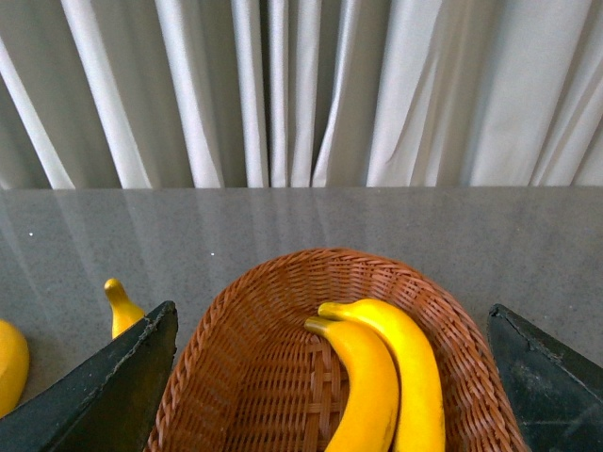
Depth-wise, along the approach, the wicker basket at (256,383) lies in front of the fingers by 14.4 cm.
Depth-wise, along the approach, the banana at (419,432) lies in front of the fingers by 7.4 cm.
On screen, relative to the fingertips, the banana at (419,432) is lower.
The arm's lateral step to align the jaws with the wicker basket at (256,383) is 4.8 cm to the left.
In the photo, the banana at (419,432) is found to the right of the gripper.
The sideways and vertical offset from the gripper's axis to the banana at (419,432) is 7.2 cm to the right and 17.6 cm down.
